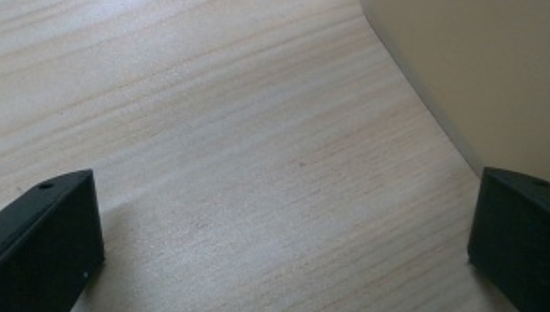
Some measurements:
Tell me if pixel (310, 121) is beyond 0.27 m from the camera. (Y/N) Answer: N
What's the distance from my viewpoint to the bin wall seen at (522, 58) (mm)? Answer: The bin wall seen at (522, 58) sits about 87 mm away.
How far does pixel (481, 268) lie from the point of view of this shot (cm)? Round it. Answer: Its depth is about 9 cm.
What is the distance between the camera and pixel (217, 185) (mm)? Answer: 105 mm, roughly.
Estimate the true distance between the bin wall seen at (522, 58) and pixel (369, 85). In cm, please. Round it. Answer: Just about 4 cm.
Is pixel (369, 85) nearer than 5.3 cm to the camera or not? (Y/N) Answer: N
